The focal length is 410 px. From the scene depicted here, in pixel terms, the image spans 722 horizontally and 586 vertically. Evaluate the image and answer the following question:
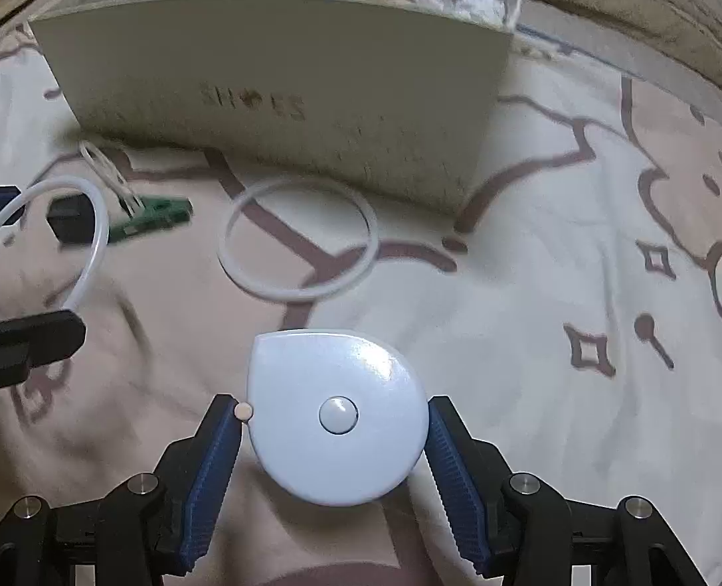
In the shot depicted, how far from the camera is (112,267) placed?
0.605ft

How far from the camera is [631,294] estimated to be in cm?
19.7

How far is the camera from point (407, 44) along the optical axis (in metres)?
0.140

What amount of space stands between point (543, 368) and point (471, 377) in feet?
0.121

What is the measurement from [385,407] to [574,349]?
0.120 m

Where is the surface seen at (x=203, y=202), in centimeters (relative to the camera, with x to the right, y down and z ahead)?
(-8.6, -5.0, 21.1)

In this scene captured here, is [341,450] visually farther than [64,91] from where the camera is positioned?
No

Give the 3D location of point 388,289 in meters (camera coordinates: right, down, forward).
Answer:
(0.013, -0.002, 0.189)

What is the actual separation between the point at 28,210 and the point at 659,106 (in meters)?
0.529

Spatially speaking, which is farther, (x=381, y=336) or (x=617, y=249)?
(x=617, y=249)

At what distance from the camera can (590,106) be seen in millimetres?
289

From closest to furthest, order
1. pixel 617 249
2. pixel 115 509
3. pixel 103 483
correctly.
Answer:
pixel 115 509
pixel 103 483
pixel 617 249

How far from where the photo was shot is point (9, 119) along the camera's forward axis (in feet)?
0.835

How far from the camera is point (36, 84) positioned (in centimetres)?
28.3

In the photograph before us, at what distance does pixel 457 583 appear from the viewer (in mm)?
123

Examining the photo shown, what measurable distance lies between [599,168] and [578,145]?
0.024 meters

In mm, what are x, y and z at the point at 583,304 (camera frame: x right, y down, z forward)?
(116, 5, 192)

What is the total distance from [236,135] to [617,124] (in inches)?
12.26

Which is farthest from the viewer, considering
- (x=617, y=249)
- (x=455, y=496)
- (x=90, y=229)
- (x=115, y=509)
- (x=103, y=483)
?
(x=617, y=249)

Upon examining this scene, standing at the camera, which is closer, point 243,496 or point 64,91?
point 243,496

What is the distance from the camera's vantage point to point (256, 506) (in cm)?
13.3

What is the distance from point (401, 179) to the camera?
8.16 inches

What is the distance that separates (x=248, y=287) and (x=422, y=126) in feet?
0.357
